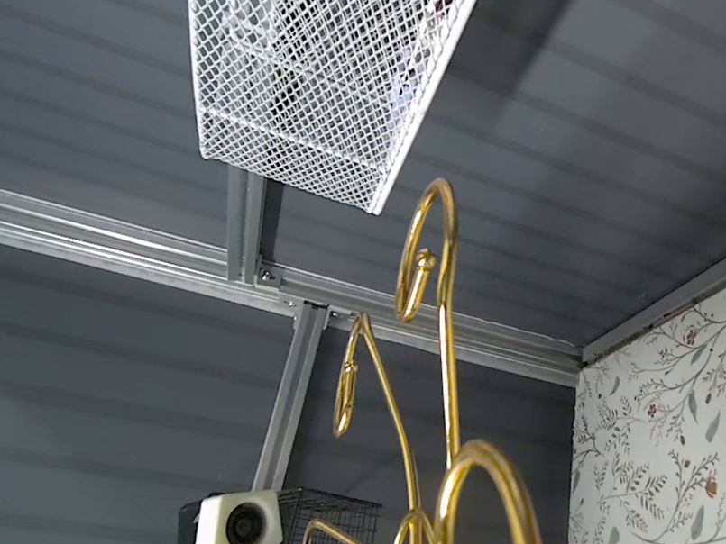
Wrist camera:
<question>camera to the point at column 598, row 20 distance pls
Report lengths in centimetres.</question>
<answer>Approximately 37.9 centimeters.</answer>
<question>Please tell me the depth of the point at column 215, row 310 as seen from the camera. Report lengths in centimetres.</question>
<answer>83.3 centimeters, roughly.</answer>
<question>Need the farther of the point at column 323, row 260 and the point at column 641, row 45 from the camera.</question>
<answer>The point at column 323, row 260, I'd say.</answer>
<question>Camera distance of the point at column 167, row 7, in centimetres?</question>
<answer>48.5 centimeters, roughly.</answer>
